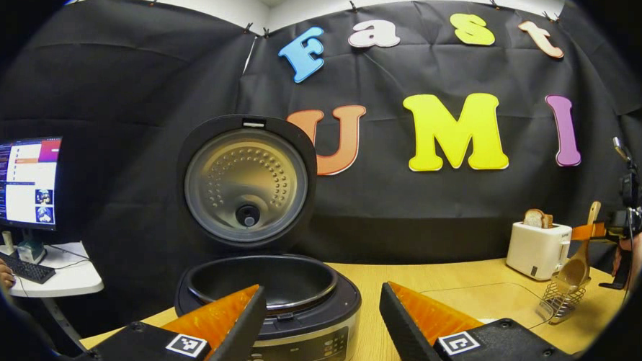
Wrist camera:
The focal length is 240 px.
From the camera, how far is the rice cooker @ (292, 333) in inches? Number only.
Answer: 6.1
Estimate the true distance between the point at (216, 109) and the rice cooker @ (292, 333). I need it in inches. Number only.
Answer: 40.7
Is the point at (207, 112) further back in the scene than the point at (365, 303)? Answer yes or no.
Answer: yes
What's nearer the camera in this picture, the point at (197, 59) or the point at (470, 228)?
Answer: point at (470, 228)
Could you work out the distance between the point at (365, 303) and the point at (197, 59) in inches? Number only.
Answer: 48.0
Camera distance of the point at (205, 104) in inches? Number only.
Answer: 34.5
